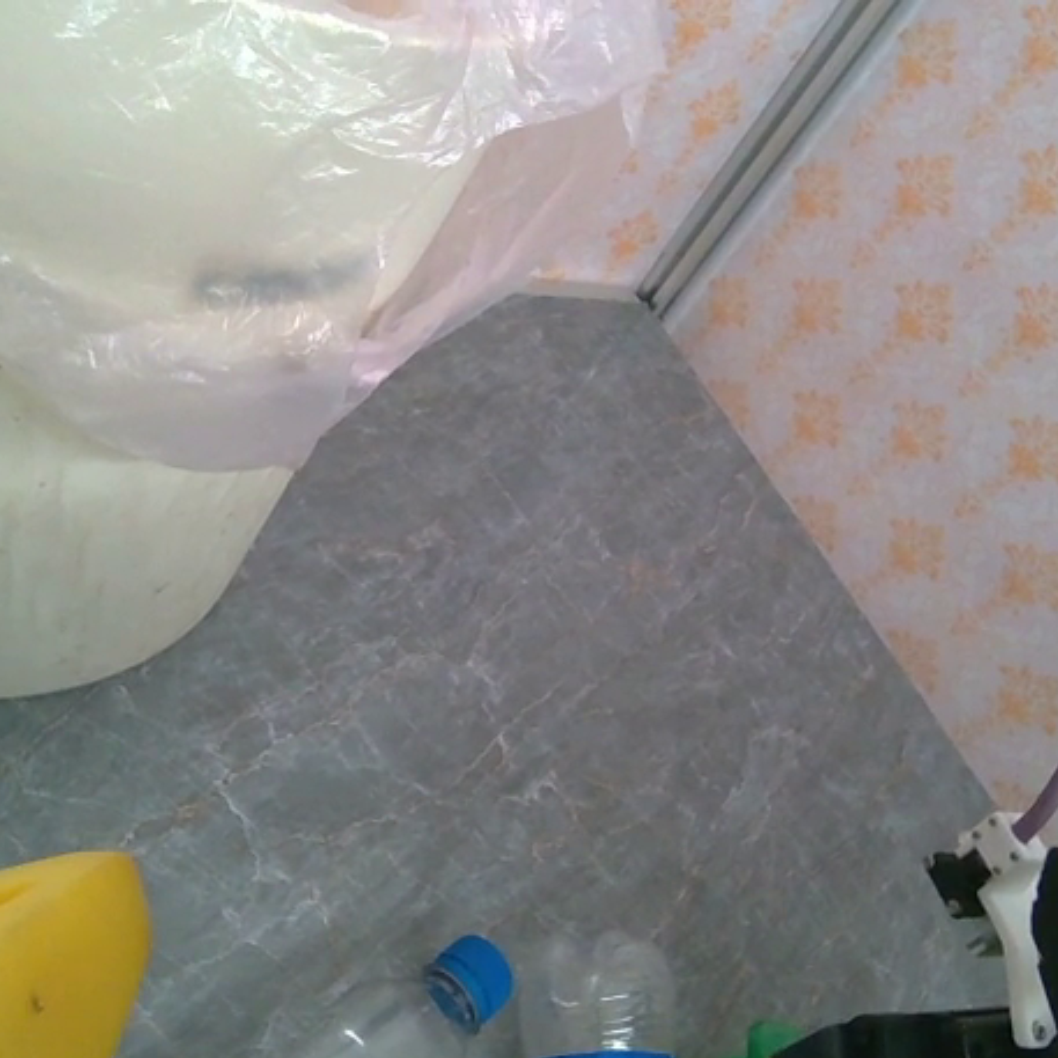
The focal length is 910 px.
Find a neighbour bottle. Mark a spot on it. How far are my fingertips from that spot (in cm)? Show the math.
Where the fingertips would meet: pixel (583, 894), depth ~ 9.4 cm
Neighbour bottle: pixel (596, 1001), depth ~ 36.9 cm
Ahead = object depth - fingertip depth = 36.9 - 9.4 = 27.5 cm
Right of the fingertips ~ 0.9 cm
Down from the fingertips ~ 14.6 cm
Distance = sqrt(ahead**2 + right**2 + down**2) = sqrt(27.5**2 + 0.9**2 + 14.6**2) = 31.1 cm
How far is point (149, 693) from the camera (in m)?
0.386
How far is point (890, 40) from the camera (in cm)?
69.4
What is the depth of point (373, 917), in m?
0.378
